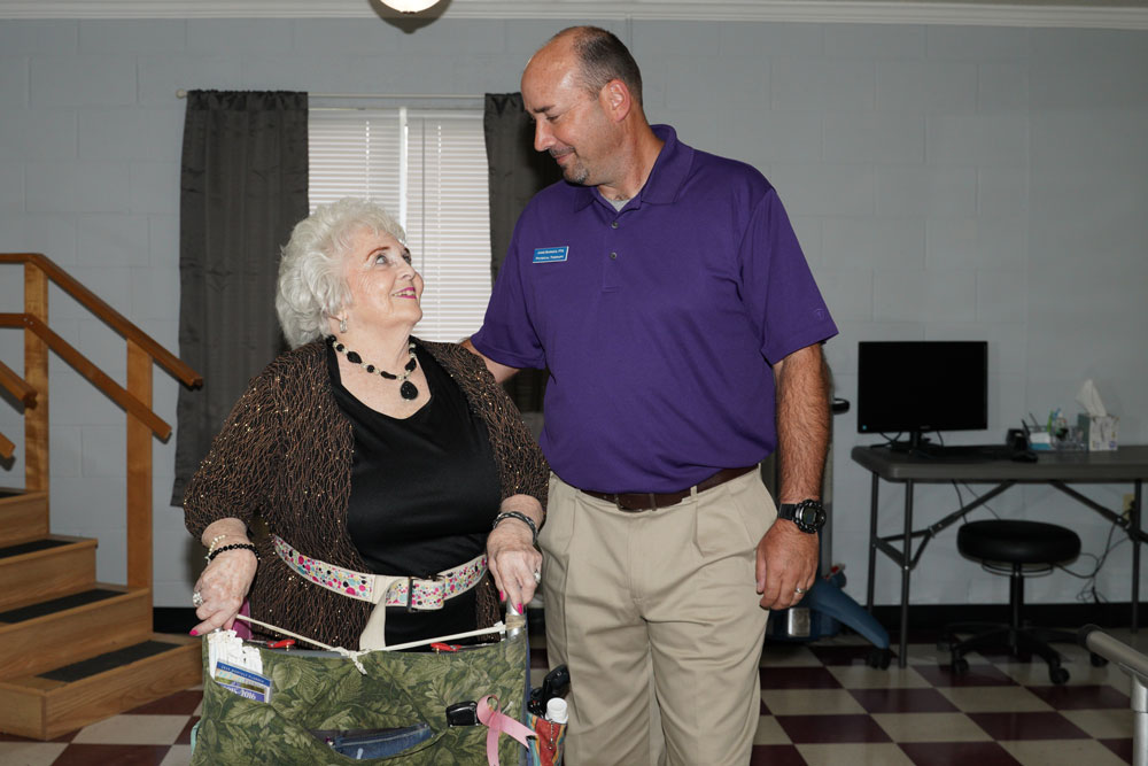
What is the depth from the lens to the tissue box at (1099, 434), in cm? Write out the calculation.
Opposite edges: (1076, 429), (1117, 429)
Actual size across the view ≈ 18.4 cm
Size in pixels = 1117 − 1076 = 41 px
Focal length ≈ 1050 px
Depth = focal length × actual size / size in pixels = 1050 × 18.4 / 41 = 471.2 cm
